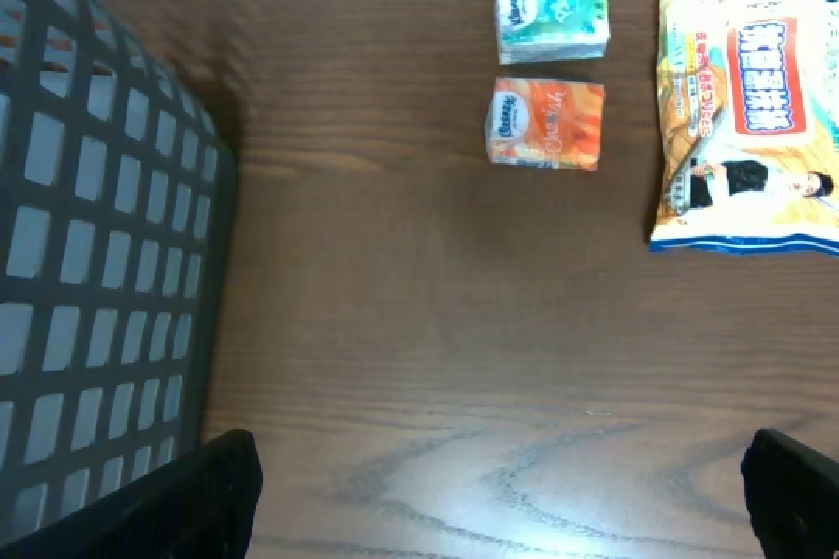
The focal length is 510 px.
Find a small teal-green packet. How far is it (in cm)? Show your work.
Pixel: (549, 30)
Edges: (497, 33), (607, 24)
Size in the image = sqrt((607 - 497)^2 + (33 - 24)^2) = 110 px
Physical size: about 7.3 cm
Distance = focal length * physical size / size in the image = 510 * 7.3 / 110 = 33.8 cm
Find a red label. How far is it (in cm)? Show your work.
Pixel: (766, 92)
Edges: (732, 82), (797, 75)
Size in the image = sqrt((797 - 732)^2 + (82 - 75)^2) = 65 px
Physical size: about 4.0 cm
Distance = focal length * physical size / size in the image = 510 * 4.0 / 65 = 31.4 cm
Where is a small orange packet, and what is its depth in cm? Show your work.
Pixel: (546, 111)
Edges: (487, 118), (600, 128)
Size in the image = sqrt((600 - 487)^2 + (128 - 118)^2) = 113 px
Physical size: about 7.3 cm
Distance = focal length * physical size / size in the image = 510 * 7.3 / 113 = 32.9 cm
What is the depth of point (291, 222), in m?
0.36
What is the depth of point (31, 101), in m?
0.18
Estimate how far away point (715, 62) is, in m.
0.32
